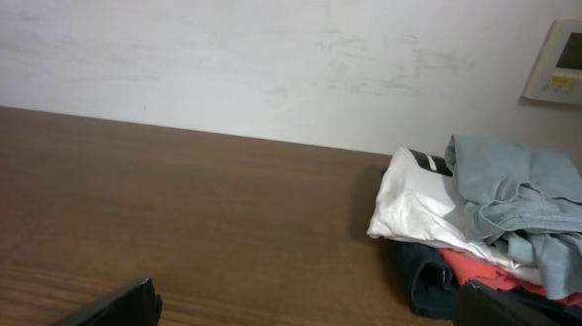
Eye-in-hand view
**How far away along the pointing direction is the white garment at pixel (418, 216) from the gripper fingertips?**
213 mm ahead.

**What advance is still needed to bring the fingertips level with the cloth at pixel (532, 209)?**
Roughly 175 mm ahead of the tips.

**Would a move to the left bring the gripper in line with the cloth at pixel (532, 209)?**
no

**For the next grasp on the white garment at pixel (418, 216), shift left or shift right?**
Easy: right.

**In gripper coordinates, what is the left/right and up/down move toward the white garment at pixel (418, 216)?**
You'd move 114 mm to the right and 102 mm down.

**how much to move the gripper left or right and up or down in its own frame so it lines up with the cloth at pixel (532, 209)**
The in-plane displacement from the gripper axis to the cloth at pixel (532, 209) amounts to 199 mm to the right and 72 mm down.

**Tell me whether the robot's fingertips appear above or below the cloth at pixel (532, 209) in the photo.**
The robot's fingertips appear below the cloth at pixel (532, 209) in the photo.

